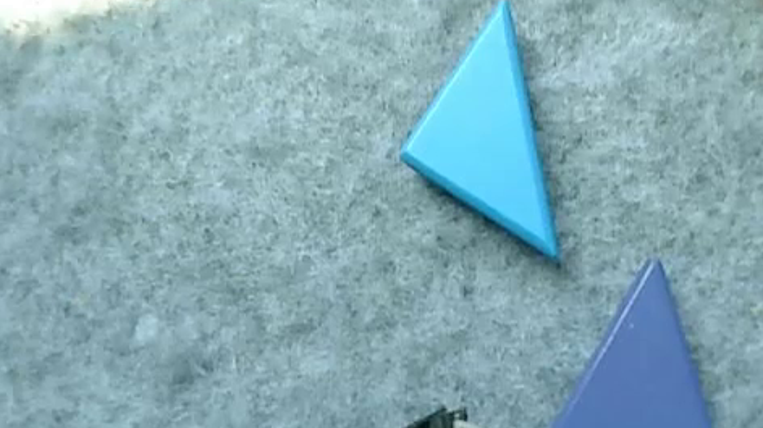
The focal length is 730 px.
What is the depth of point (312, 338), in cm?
14.2
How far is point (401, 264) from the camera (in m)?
0.139
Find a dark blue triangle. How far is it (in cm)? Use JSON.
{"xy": [645, 417], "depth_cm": 11.9}
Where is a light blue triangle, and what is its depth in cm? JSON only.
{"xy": [484, 131], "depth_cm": 12.8}
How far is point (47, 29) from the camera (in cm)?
15.9
